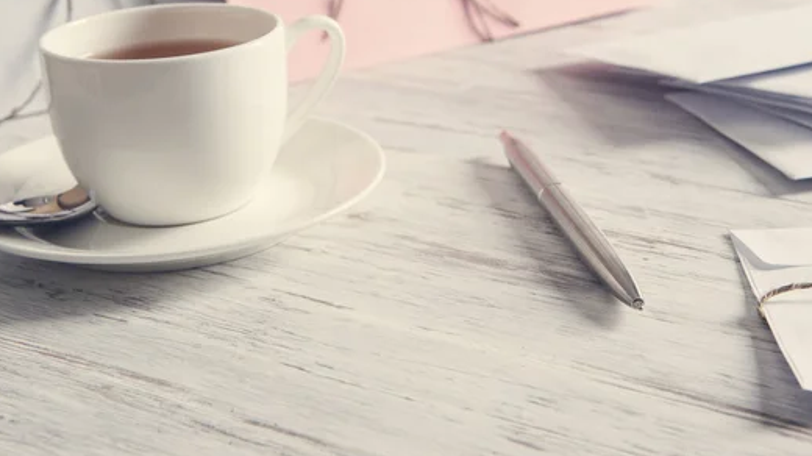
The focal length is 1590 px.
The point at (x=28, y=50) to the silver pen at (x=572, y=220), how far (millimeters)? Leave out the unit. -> 277
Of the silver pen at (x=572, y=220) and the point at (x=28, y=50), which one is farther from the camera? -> point at (x=28, y=50)
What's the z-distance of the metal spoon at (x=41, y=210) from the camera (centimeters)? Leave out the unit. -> 54
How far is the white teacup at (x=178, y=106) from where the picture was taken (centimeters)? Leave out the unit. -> 52
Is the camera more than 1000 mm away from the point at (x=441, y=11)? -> No.
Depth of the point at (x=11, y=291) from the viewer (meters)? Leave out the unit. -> 0.52
